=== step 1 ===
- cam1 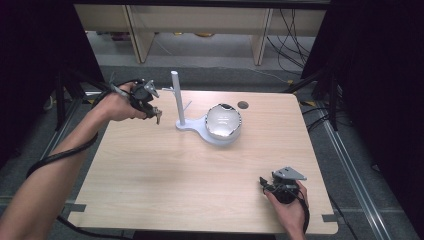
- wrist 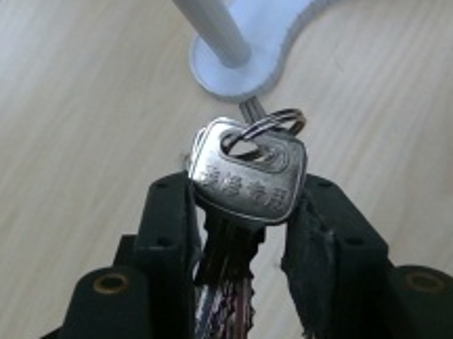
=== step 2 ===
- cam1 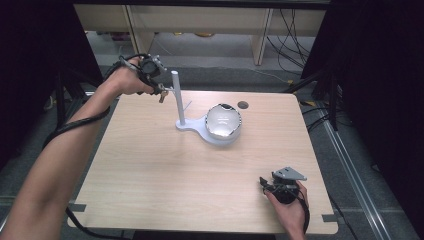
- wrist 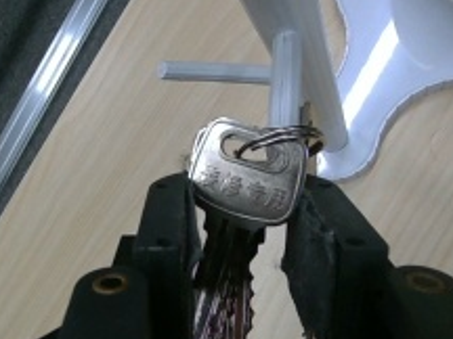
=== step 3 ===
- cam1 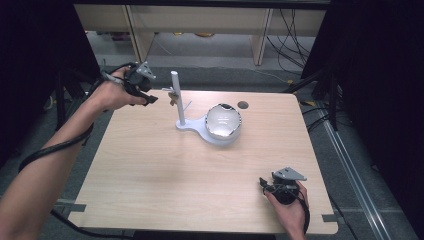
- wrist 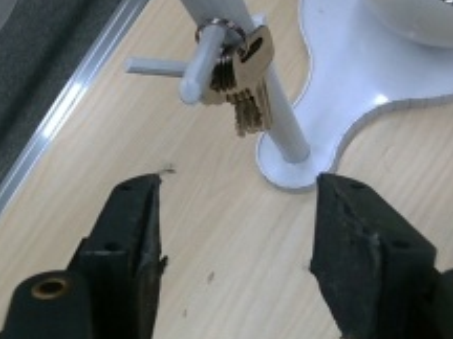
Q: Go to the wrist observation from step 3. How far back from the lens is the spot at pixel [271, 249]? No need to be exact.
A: Close to 330 millimetres.
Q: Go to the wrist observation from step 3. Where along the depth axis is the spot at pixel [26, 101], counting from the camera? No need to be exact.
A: The camera is 1211 millimetres from the spot at pixel [26, 101].
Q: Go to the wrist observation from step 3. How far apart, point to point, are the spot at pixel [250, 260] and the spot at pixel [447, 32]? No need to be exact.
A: 194 millimetres
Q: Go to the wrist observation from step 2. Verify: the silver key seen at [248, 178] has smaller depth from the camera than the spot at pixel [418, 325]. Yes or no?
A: no
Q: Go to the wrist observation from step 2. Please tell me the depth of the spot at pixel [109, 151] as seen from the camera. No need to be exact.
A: Its depth is about 361 millimetres.
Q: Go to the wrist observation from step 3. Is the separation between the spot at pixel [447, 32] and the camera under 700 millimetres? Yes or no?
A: yes
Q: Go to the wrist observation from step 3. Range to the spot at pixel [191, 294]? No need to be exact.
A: About 337 millimetres from the camera.
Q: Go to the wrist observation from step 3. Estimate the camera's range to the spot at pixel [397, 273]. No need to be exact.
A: Around 73 millimetres.
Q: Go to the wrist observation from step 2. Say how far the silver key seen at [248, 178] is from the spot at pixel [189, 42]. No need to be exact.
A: Roughly 281 millimetres.
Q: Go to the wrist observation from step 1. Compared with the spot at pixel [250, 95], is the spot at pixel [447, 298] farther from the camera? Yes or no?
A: no
